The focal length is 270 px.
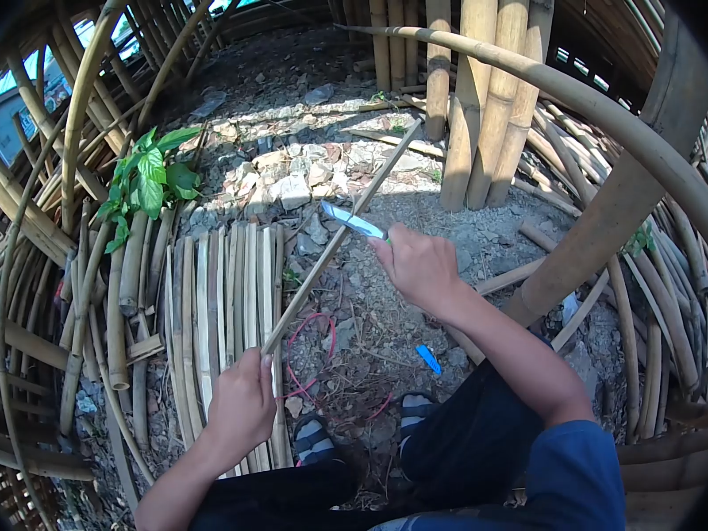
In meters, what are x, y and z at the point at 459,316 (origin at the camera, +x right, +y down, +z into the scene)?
(0.126, 0.060, 0.302)

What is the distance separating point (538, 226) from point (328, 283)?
2.646 feet

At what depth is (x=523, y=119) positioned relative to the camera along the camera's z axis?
0.59m

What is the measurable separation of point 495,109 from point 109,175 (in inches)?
78.84

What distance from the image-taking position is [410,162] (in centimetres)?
107.0

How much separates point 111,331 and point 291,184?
2.862 feet

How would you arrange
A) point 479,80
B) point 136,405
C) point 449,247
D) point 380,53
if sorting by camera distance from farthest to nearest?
point 380,53, point 136,405, point 479,80, point 449,247

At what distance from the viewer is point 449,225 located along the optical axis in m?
0.89

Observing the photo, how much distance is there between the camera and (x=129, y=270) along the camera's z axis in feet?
2.34

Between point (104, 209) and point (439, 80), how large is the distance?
1.50 metres

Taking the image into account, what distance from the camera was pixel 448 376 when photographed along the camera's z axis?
672 millimetres

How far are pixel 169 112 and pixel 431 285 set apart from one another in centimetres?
231.7

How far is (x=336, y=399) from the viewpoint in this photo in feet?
2.16

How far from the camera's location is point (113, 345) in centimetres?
57.8

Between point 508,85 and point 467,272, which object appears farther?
point 467,272

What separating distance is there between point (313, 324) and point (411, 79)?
1.45 m

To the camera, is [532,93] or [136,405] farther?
[136,405]

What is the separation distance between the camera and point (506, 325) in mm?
279

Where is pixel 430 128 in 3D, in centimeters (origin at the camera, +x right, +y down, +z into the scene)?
(35.9, -64.0, 112.2)

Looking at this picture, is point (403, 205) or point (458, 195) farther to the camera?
point (403, 205)

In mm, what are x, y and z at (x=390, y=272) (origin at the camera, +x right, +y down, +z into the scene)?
(44, 8, 326)

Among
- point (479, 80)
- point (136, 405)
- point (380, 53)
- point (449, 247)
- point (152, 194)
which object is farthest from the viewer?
point (380, 53)

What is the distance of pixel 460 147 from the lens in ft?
2.24
